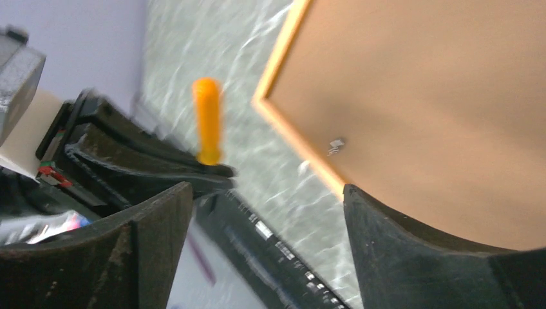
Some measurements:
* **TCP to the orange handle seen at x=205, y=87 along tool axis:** 5.3 cm
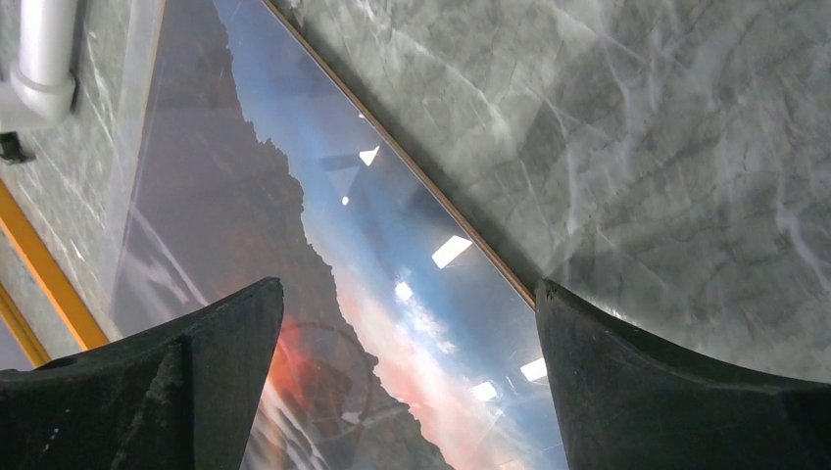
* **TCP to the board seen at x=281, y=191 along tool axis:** 7.5 cm
